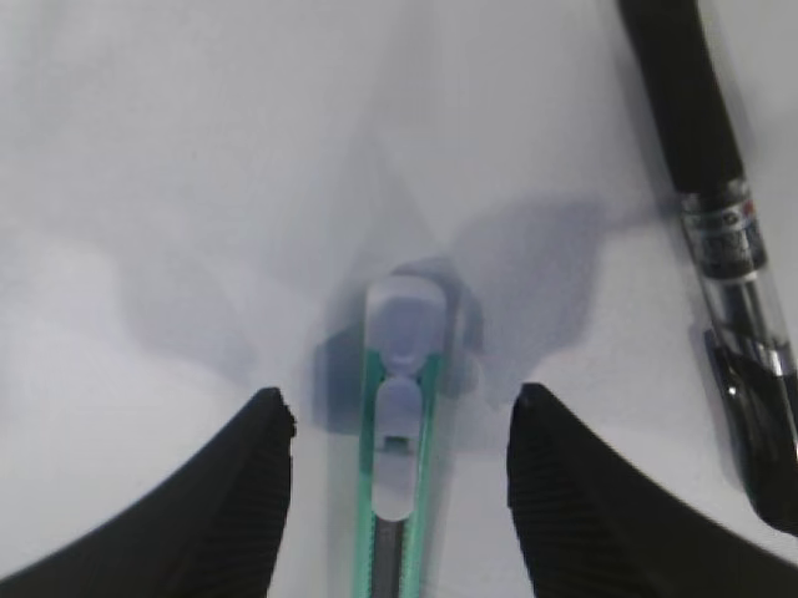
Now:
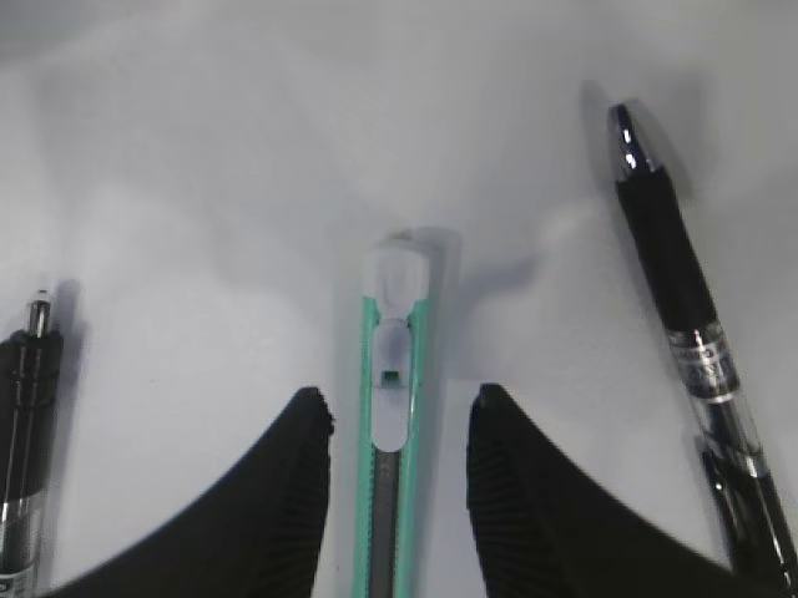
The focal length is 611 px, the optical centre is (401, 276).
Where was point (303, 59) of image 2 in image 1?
out of view
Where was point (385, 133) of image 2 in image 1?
out of view
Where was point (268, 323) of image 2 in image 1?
[160, 201]
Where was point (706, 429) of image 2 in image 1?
[720, 318]
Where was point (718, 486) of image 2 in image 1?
[732, 390]
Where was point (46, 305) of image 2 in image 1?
out of view
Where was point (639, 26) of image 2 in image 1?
out of view
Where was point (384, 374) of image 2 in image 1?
moved
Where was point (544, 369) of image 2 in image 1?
[520, 252]
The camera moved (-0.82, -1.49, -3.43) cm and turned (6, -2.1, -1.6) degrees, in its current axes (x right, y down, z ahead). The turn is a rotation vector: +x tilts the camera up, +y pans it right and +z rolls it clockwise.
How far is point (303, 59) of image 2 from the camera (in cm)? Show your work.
In image 1: out of view, so can't triangulate
Depth: about 14.0 cm
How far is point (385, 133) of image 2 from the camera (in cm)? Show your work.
In image 1: out of view, so can't triangulate
Depth: about 14.3 cm
